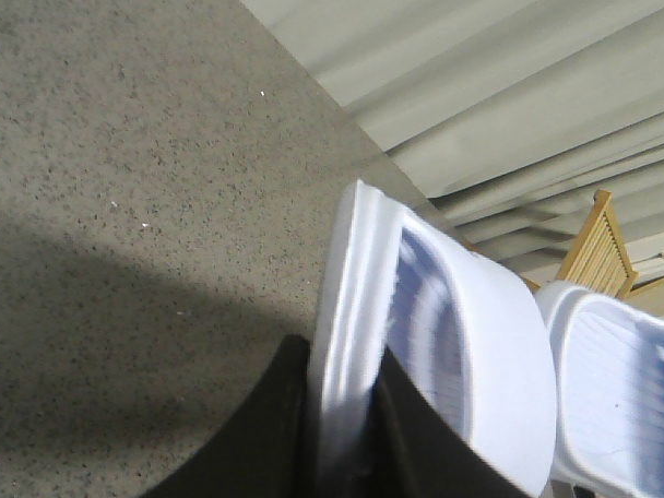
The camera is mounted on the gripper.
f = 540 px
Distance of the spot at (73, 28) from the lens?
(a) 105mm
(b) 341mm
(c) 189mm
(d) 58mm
(b)
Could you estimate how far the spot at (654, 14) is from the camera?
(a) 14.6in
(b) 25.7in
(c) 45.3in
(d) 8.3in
(b)
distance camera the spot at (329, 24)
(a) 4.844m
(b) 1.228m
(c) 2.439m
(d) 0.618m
(d)
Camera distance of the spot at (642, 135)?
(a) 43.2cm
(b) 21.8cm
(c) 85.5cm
(c)
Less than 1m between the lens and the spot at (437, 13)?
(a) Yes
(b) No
(a)
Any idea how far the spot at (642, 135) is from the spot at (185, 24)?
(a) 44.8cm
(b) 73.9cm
(b)
